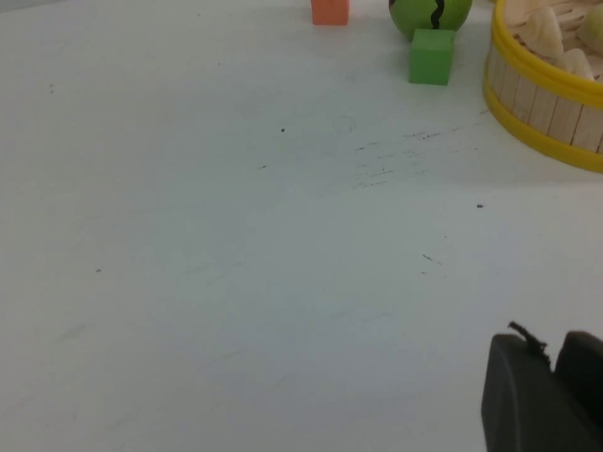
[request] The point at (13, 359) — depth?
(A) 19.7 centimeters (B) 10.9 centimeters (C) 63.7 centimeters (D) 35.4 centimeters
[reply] D
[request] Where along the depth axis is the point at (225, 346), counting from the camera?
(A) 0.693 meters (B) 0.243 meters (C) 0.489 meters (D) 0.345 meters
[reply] D
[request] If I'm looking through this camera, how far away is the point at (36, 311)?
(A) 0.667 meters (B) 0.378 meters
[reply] B
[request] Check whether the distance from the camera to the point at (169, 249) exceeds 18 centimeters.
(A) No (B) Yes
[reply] B
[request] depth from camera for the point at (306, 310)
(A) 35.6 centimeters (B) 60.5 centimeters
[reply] A
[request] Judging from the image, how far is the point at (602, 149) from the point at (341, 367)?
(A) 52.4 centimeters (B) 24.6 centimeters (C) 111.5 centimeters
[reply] B
